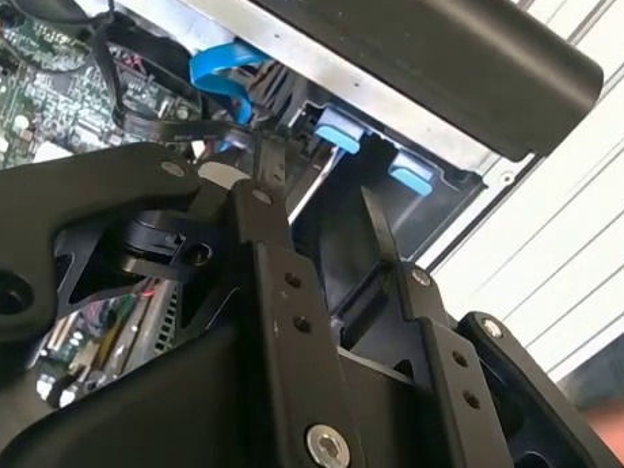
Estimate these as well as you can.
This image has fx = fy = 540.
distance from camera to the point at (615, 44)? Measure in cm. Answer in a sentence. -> The distance from the camera to the point at (615, 44) is 31.5 cm.
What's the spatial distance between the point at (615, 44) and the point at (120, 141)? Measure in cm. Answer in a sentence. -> The 3D distance between the point at (615, 44) and the point at (120, 141) comes to 30.7 cm.
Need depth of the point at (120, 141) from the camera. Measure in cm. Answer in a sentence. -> Measured from the camera, the point at (120, 141) is 33.5 cm away.
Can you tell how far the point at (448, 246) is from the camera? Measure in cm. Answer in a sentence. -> From where the picture was taken, the point at (448, 246) is about 20.2 cm away.
